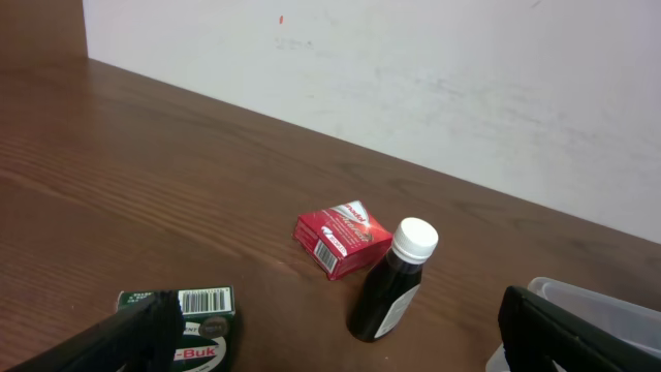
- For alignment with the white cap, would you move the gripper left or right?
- right
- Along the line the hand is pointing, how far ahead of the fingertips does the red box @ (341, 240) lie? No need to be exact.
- 20 centimetres
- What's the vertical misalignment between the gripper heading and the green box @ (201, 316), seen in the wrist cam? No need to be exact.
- 9 centimetres down
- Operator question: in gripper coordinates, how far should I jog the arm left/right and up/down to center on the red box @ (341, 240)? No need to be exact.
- 1 centimetre right; 12 centimetres down
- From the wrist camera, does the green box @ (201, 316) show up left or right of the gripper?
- left
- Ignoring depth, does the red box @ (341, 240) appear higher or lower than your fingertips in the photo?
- higher
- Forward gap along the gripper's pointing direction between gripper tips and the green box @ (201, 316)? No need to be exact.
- 7 centimetres
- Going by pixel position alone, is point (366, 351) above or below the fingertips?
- below
